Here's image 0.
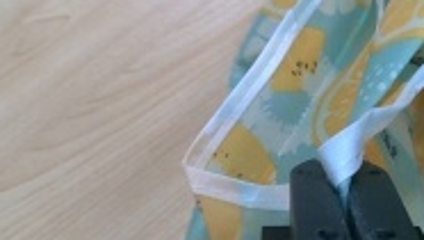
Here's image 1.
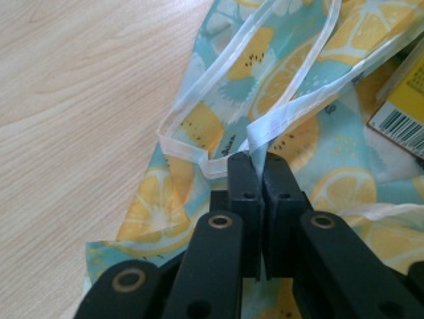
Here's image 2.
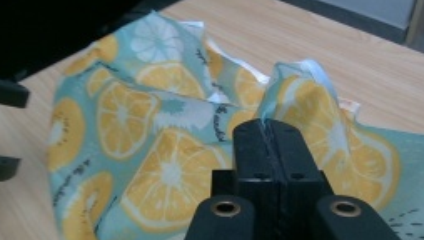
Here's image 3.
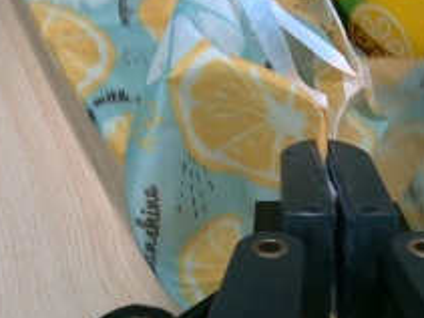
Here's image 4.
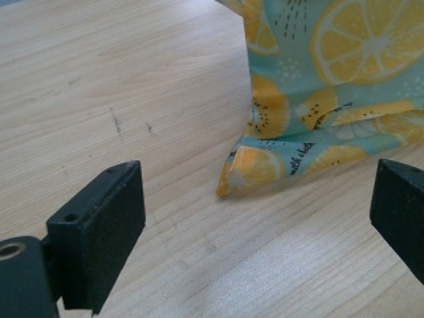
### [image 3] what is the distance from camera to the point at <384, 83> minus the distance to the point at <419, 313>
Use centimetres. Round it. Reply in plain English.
The point at <384, 83> is 11 cm farther back.

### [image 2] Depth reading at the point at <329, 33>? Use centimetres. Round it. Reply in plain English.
Roughly 49 cm from the viewpoint.

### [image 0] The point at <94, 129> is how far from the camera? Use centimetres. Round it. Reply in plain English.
Approximately 23 cm.

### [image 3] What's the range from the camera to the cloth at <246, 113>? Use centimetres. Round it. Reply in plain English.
Depth: 11 cm.

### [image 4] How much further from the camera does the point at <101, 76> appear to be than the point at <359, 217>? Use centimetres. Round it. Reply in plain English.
About 11 cm further away.

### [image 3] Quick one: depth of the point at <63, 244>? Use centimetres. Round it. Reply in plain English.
The camera is 17 cm from the point at <63, 244>.

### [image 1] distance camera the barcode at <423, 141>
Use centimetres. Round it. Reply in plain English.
12 cm from the camera.

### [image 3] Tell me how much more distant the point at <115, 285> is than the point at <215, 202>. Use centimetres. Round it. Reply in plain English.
My estimate is 4 cm.

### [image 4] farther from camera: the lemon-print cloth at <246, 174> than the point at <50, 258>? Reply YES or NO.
YES

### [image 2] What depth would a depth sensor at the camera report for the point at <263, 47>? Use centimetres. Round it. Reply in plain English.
About 49 cm from the camera.

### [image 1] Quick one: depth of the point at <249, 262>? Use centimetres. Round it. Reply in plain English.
Looks like 8 cm.

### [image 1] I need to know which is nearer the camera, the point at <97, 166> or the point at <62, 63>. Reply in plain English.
It's the point at <97, 166>.

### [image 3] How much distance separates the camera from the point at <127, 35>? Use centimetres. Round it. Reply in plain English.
It's about 20 cm away.

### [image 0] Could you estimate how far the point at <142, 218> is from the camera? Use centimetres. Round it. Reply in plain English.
That's 20 cm.

